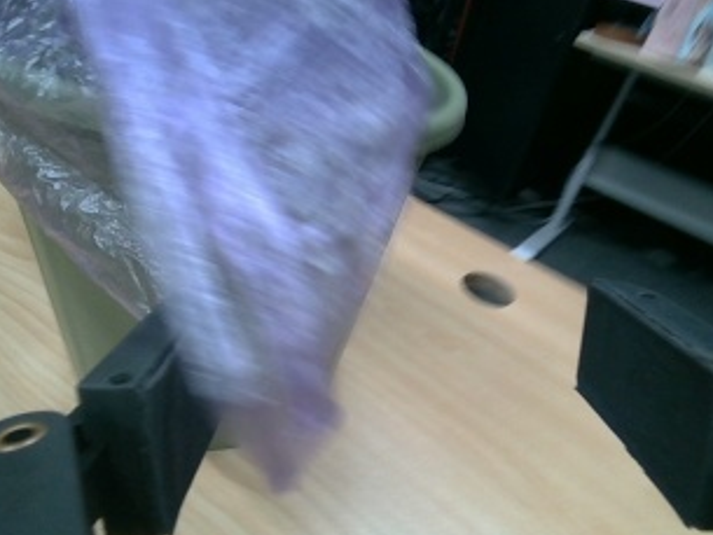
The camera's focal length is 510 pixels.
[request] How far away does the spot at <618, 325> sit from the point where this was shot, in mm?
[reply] It's roughly 89mm from the lens.
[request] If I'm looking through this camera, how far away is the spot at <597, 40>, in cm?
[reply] Maybe 131.9cm.
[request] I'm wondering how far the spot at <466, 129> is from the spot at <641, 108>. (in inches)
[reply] About 24.2in.
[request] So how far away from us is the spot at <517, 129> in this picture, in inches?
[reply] The depth is 68.1in.
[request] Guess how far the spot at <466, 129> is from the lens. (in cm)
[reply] 199.7cm.
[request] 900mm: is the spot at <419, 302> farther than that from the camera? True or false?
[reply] false
